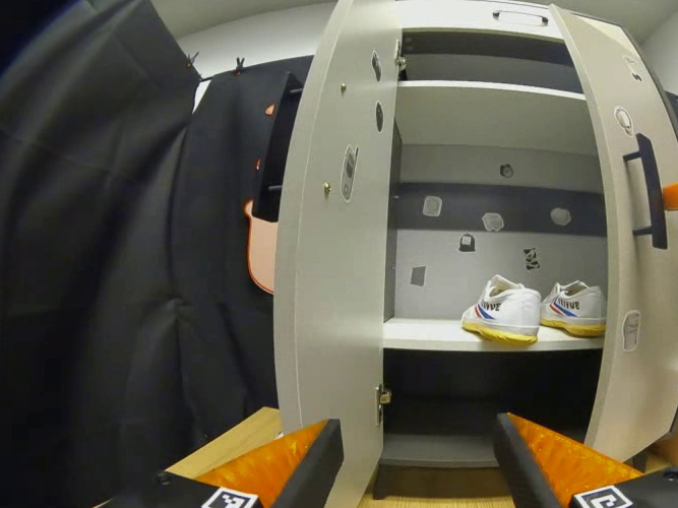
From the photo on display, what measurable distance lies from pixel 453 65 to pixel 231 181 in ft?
2.469

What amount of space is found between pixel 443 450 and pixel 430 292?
37.6 cm

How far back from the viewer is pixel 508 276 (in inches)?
24.03

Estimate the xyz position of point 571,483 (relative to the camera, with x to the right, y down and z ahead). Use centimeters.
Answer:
(6.7, 8.4, 5.7)

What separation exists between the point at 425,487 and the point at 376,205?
20.53 inches

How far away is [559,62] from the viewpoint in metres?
0.438

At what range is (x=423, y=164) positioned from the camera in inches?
26.97

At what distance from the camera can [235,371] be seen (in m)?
0.975

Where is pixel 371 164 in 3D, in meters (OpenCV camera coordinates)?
(0.032, -0.112, 0.342)

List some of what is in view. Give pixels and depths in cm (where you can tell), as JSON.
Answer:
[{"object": "shoe cabinet", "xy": [495, 122], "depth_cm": 53.3}, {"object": "handle", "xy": [653, 188]}]

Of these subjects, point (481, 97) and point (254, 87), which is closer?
point (481, 97)

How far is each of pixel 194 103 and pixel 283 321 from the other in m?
1.189

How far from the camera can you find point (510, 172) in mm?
621

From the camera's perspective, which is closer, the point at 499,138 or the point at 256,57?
the point at 499,138

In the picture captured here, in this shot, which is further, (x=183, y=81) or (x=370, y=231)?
(x=183, y=81)

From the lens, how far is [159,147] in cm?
86.3

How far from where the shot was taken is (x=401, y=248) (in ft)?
2.255

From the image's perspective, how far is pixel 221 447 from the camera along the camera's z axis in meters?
0.563
